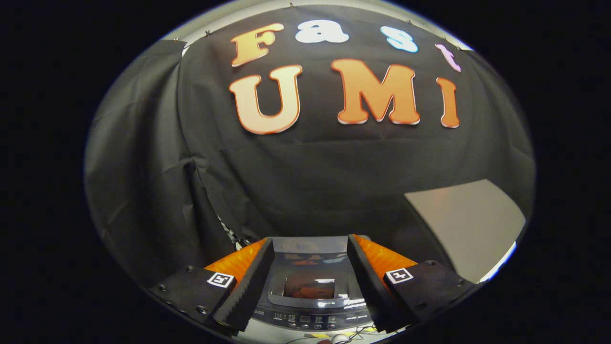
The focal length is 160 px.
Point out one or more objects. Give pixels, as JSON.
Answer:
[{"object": "small grey top-loading washing machine", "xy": [310, 306]}, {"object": "pale grey panel", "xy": [465, 224]}, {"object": "dark window", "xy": [309, 286]}]

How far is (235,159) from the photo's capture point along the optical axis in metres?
0.71

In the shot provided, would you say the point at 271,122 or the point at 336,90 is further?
the point at 271,122

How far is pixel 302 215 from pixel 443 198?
670 millimetres

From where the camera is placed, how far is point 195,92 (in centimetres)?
52.3

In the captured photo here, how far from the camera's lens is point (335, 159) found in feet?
2.15

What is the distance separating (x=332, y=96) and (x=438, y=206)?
55.8cm

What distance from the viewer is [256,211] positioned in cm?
86.5

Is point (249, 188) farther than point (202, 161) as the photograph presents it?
Yes

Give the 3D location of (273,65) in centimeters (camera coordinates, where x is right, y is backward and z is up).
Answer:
(-15.9, -48.7, 55.7)

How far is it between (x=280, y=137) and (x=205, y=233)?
0.70 metres

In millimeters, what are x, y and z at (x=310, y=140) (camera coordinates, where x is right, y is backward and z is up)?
(-1, -632, 178)

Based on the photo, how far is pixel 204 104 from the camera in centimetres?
57.0

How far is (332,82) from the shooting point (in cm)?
50.7

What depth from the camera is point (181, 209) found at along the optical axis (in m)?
0.54

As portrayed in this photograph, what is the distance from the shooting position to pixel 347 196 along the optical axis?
0.73 m

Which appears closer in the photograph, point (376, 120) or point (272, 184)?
point (376, 120)

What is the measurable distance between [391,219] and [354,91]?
2.473ft
